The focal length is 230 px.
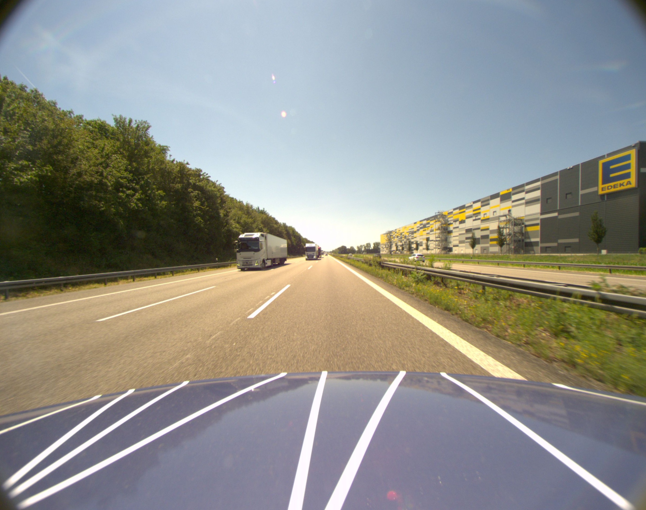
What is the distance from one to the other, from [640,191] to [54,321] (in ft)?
333

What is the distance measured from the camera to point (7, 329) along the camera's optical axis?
5.79 meters

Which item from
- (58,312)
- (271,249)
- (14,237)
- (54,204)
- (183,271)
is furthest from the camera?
(271,249)

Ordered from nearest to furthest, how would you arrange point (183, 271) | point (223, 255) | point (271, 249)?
point (183, 271)
point (271, 249)
point (223, 255)

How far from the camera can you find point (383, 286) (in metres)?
10.9

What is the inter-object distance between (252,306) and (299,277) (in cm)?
888

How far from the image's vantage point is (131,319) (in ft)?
20.8

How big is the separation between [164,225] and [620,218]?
102191 millimetres

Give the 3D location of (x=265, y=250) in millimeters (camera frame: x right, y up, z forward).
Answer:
(-6248, 500, 25365)

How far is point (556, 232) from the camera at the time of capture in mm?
76819

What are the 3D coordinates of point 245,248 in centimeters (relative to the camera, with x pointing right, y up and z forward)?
(-824, 68, 2456)

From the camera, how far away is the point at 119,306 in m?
8.10

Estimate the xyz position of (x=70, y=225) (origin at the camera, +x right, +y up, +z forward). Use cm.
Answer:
(-1714, 198, 1586)

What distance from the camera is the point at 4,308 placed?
27.8 feet

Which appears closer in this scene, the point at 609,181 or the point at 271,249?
the point at 271,249

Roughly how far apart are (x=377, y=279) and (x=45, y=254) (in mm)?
20377

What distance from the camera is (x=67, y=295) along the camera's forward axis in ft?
36.9

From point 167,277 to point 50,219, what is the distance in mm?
7390

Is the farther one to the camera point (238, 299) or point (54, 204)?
point (54, 204)

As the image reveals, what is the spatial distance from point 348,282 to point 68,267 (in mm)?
18281

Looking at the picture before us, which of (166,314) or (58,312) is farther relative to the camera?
(58,312)

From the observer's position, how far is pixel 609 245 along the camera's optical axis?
6263 cm

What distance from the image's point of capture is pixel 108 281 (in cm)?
1585
